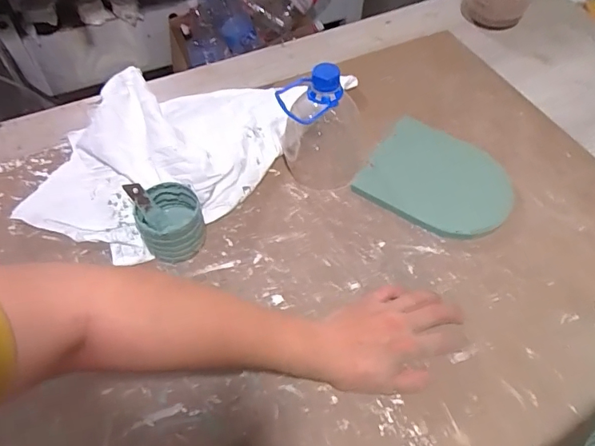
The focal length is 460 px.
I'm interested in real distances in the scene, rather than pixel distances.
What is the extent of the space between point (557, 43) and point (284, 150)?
50.8 centimetres

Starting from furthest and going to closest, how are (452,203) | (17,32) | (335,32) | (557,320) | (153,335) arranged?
1. (17,32)
2. (335,32)
3. (452,203)
4. (557,320)
5. (153,335)

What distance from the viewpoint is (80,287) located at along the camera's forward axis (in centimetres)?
28.9

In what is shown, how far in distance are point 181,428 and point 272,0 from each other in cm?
156.1

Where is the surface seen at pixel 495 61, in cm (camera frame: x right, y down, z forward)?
(32.2, -26.3, 74.5)

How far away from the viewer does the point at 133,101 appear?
1.863 ft

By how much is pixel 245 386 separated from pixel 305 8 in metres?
1.44

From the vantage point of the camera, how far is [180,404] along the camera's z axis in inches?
16.46

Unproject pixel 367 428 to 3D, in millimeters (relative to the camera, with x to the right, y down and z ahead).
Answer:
(62, 183, 409)

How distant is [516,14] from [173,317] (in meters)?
0.74

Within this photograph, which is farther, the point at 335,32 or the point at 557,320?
the point at 335,32

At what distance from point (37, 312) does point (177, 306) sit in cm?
9.0

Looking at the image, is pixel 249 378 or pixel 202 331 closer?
pixel 202 331

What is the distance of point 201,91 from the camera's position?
0.69 metres

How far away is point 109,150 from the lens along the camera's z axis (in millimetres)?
549

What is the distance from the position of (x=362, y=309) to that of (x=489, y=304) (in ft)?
0.47

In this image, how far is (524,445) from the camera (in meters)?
0.41

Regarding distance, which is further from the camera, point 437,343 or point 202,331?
point 437,343

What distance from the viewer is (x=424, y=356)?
16.80 inches

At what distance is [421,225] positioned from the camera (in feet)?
1.76

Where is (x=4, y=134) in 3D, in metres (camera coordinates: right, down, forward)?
(-0.410, -0.124, 0.641)

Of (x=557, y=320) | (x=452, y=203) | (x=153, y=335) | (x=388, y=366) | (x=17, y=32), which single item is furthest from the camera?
(x=17, y=32)

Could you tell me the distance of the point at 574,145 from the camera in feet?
1.98
